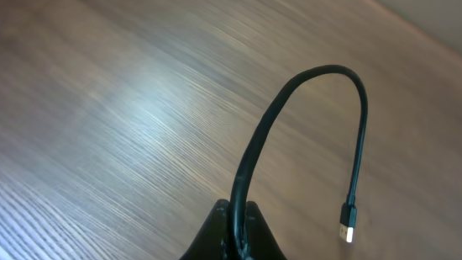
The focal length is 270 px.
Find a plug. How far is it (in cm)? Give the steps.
Location: (349, 213)
Endpoints: (345, 240), (349, 205)
Apparent size = √((349 - 345)² + (240 - 205)²) = 35 px
Real size ≈ 4.4 cm
Distance from the camera = focal length × real size / apparent size = 270 × 4.4 / 35 = 33.9 cm
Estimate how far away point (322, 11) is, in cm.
41.5
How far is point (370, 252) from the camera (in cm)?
34.1
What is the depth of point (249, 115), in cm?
37.0
